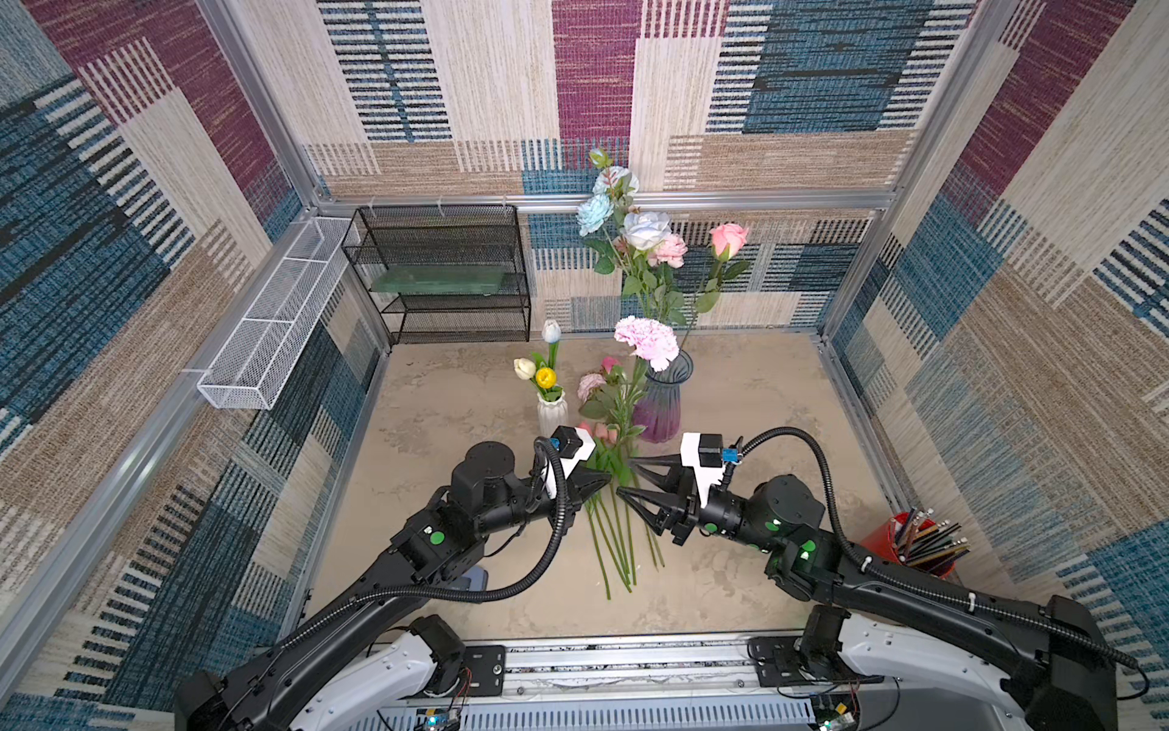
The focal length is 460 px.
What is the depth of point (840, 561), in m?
0.541
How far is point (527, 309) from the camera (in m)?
1.171
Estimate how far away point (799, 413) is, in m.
1.074
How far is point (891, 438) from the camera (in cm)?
103.6
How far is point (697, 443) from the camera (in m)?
0.539
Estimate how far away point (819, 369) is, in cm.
116.0
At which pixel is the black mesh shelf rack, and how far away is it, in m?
(429, 271), 1.088 m
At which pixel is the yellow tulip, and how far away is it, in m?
(546, 377), 0.737 m
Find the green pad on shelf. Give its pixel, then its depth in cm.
(395, 279), 100.1 cm
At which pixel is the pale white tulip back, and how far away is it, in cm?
(551, 331), 81.4 cm
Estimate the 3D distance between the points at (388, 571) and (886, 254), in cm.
113.4
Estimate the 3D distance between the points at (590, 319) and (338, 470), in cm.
70.6
